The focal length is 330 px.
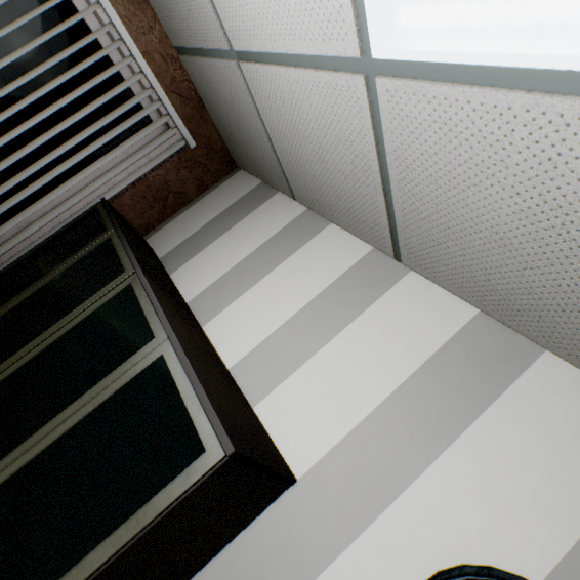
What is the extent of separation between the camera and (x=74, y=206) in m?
2.52

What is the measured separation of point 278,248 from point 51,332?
1.35 meters

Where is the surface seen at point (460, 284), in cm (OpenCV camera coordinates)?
(75, -3, 146)

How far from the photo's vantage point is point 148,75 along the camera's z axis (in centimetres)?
226

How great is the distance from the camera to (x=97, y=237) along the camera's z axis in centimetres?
202

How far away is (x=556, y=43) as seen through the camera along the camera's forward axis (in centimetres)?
65

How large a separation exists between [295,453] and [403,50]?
1.48 meters

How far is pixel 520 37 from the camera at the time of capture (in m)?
0.69

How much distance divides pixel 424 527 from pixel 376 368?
23.3 inches

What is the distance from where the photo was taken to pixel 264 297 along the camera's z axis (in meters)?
2.00

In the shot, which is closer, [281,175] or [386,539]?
[386,539]

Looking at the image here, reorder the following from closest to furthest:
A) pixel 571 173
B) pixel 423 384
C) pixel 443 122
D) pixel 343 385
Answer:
pixel 571 173
pixel 443 122
pixel 423 384
pixel 343 385

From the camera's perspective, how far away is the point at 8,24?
6.57 ft

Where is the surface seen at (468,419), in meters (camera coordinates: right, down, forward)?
(0.68, 0.49, 1.26)

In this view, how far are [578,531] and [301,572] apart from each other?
2.90ft

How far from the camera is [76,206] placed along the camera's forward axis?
2522 millimetres

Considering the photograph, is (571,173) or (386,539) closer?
(571,173)

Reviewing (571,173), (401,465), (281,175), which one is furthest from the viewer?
(281,175)

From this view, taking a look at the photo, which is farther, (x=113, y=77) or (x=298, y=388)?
(x=113, y=77)

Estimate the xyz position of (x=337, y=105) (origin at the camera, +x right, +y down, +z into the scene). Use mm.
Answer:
(190, -742, 1315)

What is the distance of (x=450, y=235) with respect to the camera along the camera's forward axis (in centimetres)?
129

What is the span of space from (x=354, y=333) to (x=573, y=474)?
0.91 meters

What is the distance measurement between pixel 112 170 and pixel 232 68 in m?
1.25
